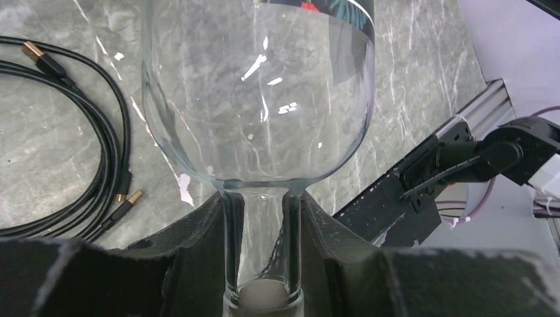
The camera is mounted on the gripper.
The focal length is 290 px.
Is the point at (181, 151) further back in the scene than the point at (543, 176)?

No.

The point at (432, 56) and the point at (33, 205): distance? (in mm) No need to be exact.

~564mm.

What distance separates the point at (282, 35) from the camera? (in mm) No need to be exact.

~84mm.

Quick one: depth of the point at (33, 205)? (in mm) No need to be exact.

~219mm.

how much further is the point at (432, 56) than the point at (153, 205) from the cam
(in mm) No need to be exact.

~222mm.

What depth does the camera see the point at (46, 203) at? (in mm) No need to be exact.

~223mm.

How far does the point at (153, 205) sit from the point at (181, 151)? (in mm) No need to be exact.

~186mm.

